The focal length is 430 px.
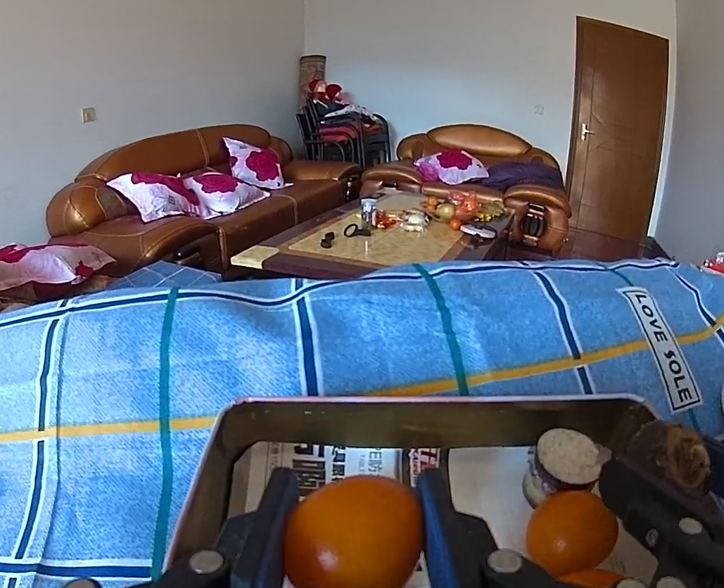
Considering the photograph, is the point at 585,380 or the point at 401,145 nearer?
the point at 585,380

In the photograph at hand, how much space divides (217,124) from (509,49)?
262.9cm

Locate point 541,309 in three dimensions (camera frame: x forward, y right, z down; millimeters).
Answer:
(249, 110, 7)

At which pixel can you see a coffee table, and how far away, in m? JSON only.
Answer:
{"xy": [389, 250], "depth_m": 1.476}

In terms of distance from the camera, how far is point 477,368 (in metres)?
0.23

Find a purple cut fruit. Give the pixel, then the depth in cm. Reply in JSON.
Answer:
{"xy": [561, 465], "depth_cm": 15.7}

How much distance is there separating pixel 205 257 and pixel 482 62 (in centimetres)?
313.2

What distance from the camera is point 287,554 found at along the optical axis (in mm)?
85

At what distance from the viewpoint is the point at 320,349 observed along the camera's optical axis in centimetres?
22.1

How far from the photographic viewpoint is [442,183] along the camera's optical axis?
10.088 ft

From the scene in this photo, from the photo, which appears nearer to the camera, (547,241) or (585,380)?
(585,380)

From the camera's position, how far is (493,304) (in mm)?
250

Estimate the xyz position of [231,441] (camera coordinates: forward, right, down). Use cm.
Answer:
(17.3, -5.7, 6.2)

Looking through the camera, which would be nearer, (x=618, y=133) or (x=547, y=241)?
(x=547, y=241)

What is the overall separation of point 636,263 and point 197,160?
8.994 ft

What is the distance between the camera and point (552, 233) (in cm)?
284.0

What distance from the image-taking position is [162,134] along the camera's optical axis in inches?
103.22

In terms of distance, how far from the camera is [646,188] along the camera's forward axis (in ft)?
11.12

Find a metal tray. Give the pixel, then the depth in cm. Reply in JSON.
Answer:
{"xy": [423, 411], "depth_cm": 17.9}

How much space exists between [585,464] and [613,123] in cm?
421.6
